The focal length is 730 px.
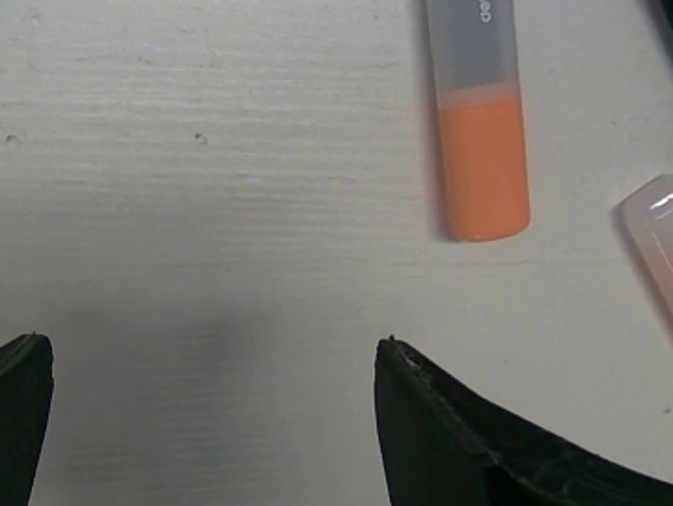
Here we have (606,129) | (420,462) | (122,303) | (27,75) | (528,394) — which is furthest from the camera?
(528,394)

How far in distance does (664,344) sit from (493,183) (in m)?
0.10

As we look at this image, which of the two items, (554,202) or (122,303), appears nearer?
(122,303)

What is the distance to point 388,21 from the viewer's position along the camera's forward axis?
217mm

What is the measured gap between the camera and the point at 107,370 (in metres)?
0.23

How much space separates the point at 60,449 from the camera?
0.756 ft

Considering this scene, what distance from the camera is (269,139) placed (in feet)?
0.72

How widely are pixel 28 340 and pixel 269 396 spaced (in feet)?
0.38

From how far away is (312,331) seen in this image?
239 mm

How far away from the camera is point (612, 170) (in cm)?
24.6

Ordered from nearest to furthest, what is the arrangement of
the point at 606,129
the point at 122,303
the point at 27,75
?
the point at 27,75 < the point at 122,303 < the point at 606,129

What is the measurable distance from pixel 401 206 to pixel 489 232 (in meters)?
0.03

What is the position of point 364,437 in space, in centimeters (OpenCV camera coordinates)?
(0.9, 6.4, 25.5)

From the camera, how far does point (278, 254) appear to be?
22.9 centimetres

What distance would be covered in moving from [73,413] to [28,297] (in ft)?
0.14

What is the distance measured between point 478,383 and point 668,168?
9.2 cm

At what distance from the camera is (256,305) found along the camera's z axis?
0.761 feet

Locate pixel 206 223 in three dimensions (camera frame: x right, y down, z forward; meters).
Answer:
(-0.040, -0.009, 0.221)

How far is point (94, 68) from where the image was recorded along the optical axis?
0.659ft

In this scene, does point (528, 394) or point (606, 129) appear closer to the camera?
point (606, 129)

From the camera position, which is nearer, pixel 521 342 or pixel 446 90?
pixel 446 90

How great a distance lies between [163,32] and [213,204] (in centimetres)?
5.2

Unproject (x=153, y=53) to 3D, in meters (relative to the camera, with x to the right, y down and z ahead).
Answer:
(-0.052, -0.057, 0.204)
